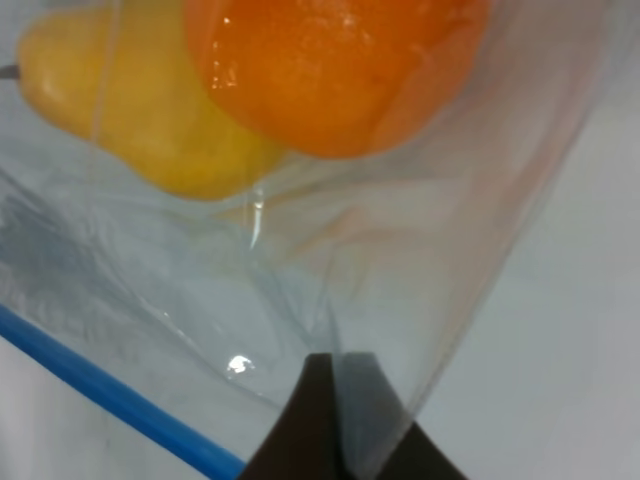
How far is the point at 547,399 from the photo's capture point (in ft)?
0.53

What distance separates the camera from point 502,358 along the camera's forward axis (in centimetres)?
16.8

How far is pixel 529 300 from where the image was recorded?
0.16 metres

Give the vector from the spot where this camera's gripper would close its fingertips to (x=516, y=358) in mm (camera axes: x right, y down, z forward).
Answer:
(49, 1, 45)

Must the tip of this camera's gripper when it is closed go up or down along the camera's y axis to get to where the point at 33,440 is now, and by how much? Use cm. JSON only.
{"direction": "down", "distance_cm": 7.6}

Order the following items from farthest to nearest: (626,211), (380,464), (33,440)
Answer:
1. (33,440)
2. (626,211)
3. (380,464)

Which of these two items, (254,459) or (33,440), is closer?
(254,459)

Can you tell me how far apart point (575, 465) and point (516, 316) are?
4.0cm

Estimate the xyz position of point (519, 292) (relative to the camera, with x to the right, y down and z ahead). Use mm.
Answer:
(55, 13, 164)

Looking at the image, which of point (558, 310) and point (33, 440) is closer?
point (558, 310)

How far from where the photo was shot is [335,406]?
0.10 meters

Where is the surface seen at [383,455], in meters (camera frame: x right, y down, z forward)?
(0.009, 0.029, 0.082)

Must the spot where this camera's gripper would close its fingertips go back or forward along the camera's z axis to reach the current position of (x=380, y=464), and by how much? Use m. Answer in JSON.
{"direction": "back", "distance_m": 0.040}

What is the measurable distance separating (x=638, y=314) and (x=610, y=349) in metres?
0.01

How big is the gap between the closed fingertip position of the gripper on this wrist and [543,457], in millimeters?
74

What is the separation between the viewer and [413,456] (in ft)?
0.27

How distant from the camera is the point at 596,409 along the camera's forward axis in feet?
0.50

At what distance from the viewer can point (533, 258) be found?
0.16 metres

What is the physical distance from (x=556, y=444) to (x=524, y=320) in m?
0.03

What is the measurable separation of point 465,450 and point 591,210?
0.252 ft

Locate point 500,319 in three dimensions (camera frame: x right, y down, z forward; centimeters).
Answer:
(5.1, 2.1, 16.9)

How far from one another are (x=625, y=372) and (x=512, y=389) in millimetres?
29

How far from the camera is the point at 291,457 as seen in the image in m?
0.08

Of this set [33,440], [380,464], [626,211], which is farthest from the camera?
[33,440]

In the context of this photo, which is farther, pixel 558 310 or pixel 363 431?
pixel 558 310

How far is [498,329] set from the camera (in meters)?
0.17
